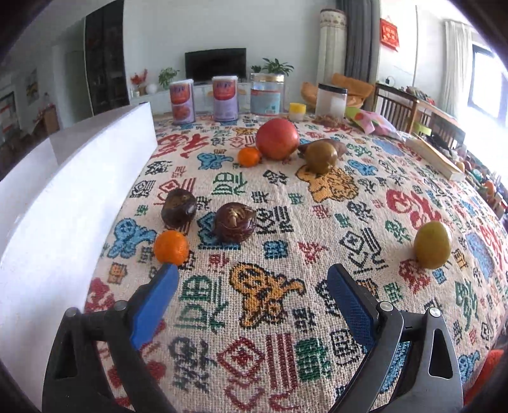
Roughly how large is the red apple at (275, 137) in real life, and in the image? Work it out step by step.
Actual span ≈ 6.1 cm
Edges: (263, 124), (291, 153)
Span in pixels = √((291 - 263)² + (153 - 124)²) = 40 px
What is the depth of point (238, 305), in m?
0.137
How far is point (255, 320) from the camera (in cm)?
12.8
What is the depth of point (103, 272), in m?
0.147
